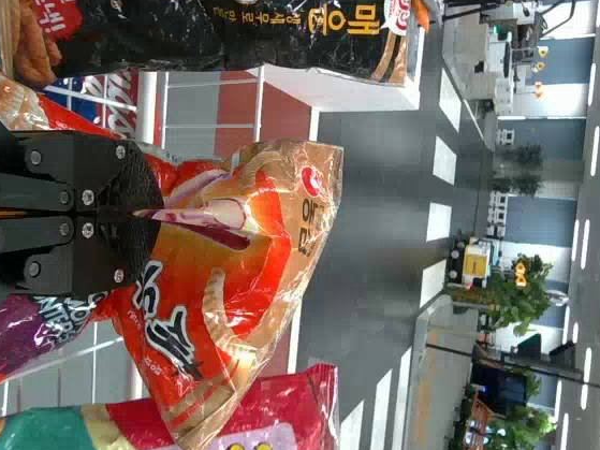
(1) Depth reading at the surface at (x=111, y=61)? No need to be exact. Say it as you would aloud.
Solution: Twenty-one centimetres
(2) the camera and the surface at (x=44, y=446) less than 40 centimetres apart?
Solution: Yes
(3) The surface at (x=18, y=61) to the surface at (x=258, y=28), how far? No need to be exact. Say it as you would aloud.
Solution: Twelve centimetres
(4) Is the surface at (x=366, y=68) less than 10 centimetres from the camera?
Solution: No
